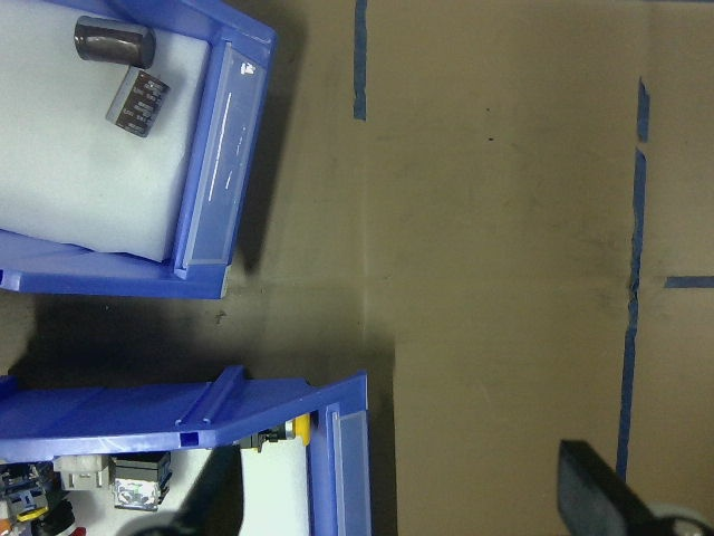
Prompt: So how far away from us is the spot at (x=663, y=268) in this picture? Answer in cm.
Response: Looks like 43.4 cm.

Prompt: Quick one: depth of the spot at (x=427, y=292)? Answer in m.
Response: It's about 0.431 m away.

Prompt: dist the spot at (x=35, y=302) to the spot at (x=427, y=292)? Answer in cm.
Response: I get 31.6 cm.

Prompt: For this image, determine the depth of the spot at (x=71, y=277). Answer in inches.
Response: Estimated at 11.3 in.

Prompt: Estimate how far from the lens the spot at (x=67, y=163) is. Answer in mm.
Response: I'd say 361 mm.

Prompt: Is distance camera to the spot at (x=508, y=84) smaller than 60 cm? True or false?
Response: true

